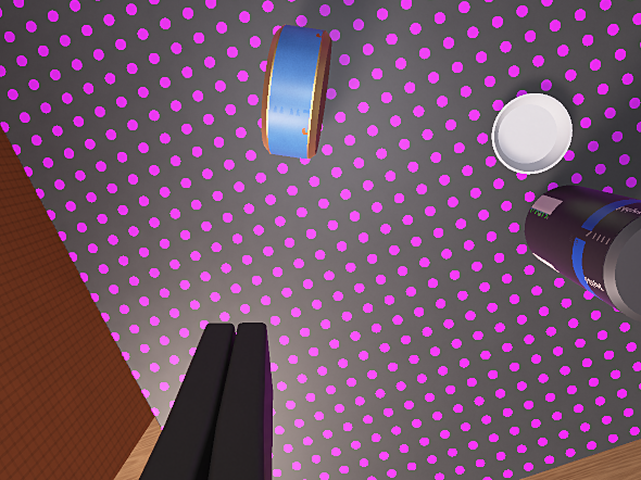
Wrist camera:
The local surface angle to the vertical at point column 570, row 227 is 0°.
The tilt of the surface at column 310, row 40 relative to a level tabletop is 47°.
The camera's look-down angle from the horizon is 77°.
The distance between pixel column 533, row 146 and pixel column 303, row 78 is 19.4 cm.
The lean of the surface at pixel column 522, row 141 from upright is 90°.
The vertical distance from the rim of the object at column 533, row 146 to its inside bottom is 0.8 cm.
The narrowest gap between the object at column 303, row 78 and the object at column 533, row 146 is 12.7 cm.
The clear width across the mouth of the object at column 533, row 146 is 5.6 cm.
